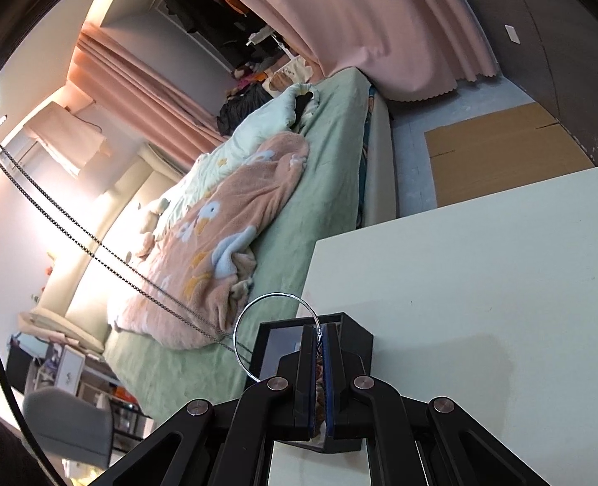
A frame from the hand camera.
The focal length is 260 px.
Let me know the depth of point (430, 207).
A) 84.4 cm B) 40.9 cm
A
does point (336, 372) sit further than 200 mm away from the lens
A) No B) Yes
A
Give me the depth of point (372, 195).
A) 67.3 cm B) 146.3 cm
A
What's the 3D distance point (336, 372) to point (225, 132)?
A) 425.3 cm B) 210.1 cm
B
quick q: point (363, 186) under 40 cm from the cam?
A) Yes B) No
B
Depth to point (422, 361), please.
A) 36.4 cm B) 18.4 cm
B
